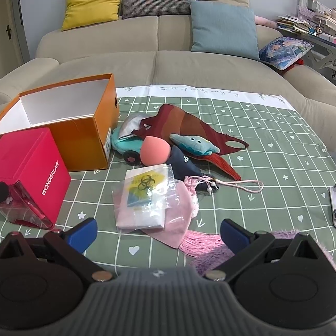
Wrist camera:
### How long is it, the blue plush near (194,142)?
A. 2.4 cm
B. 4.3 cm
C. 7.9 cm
C

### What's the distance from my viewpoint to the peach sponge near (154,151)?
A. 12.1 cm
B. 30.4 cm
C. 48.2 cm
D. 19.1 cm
B

